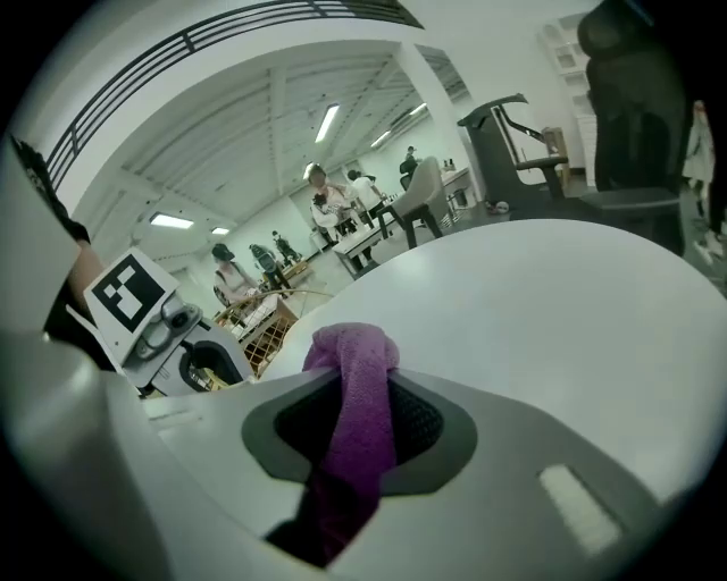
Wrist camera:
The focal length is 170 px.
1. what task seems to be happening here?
a gripper seems to be handling a purple cloth at a white table.
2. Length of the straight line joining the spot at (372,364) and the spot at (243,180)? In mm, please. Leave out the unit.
4694
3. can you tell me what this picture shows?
it's a fisheye view of a purple cloth at a gripper by a round-edged white table, with chairs and several people in a large white room in the background.
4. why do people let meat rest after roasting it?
resting lets the juices settle back into the meat so less runs out when it's cut.
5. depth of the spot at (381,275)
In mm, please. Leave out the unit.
270
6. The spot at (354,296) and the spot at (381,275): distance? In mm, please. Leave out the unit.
54
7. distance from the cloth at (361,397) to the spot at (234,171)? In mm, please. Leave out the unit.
4158
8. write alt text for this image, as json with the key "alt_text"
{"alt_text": "fisheye view from a gripper with a purple cloth by a white table, with people and chairs in a bright room behind"}
